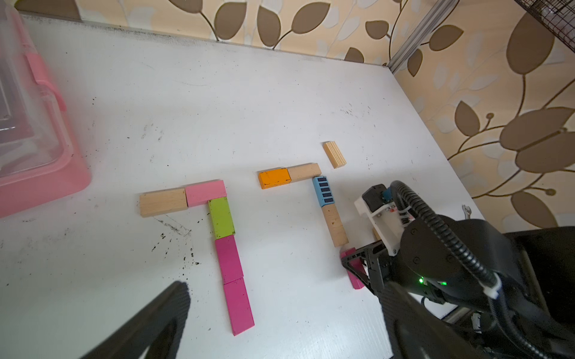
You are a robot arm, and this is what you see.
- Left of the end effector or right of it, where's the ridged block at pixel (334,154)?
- right
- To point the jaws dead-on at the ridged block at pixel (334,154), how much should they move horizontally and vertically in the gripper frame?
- right by 10.9cm, down by 7.2cm
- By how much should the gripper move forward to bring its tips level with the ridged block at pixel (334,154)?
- 37.0cm
